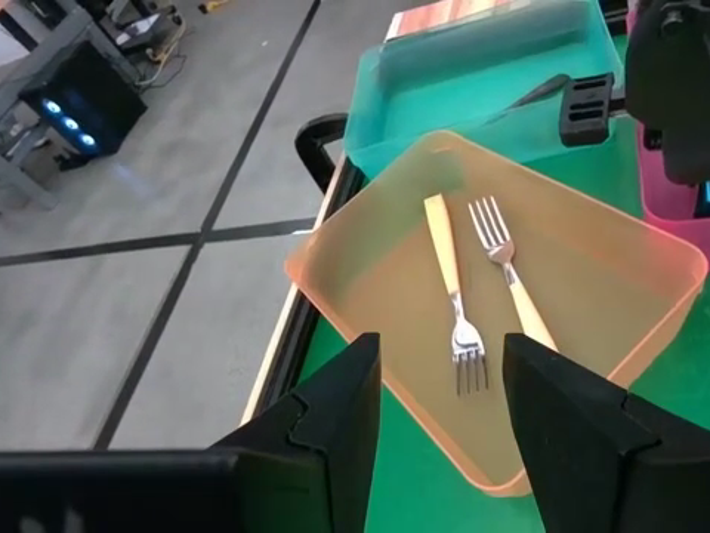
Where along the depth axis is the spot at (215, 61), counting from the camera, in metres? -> 3.236 metres.
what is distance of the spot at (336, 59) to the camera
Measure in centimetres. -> 259.3 centimetres.
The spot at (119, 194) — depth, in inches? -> 105.8 inches.
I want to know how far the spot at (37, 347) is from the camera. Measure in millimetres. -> 2175 millimetres.
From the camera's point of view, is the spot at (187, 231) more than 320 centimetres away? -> No.
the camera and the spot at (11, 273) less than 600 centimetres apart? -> Yes.
